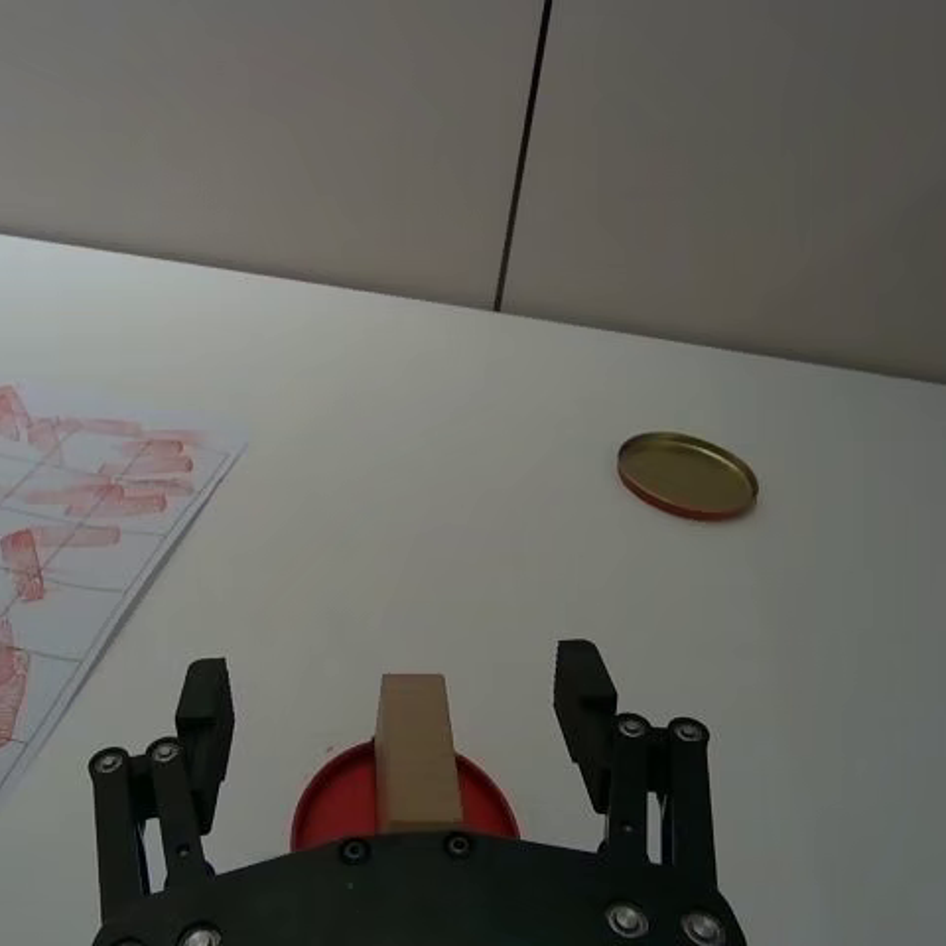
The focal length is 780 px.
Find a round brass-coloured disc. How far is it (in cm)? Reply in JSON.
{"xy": [682, 473], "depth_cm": 36.9}
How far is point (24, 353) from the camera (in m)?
0.421
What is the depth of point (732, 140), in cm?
42.7
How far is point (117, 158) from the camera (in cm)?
51.7
